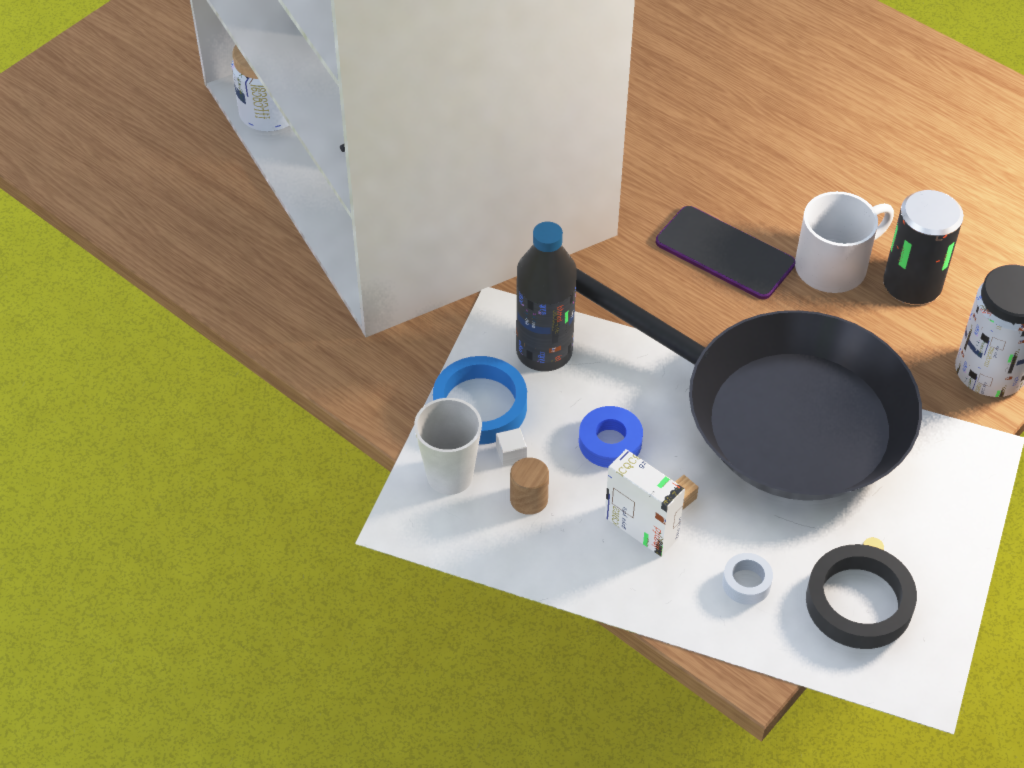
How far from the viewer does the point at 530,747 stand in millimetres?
2540

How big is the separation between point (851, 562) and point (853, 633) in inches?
3.45

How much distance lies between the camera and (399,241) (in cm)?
188.6

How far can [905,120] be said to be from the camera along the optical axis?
2.187 meters

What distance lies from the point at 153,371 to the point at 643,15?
1.089 metres

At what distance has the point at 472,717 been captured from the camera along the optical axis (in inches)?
101.11

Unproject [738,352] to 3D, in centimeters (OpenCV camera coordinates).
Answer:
(24.3, -3.4, 193.8)

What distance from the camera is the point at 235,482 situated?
2815 mm

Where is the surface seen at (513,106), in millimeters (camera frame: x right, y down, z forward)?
(2, -280, 1822)

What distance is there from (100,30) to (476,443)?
2.801 feet

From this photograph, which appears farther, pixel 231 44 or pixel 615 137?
pixel 231 44

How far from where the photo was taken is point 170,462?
283.7 centimetres

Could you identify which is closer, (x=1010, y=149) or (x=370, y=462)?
(x=1010, y=149)

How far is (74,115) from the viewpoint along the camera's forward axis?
86.05 inches

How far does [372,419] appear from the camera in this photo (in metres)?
1.907

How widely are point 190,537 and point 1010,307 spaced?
139.3 centimetres

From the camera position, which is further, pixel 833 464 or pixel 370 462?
pixel 370 462

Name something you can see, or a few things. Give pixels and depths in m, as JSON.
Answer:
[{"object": "mug", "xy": [841, 228], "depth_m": 2.045}, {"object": "cylinder", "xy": [529, 486], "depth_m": 1.796}]
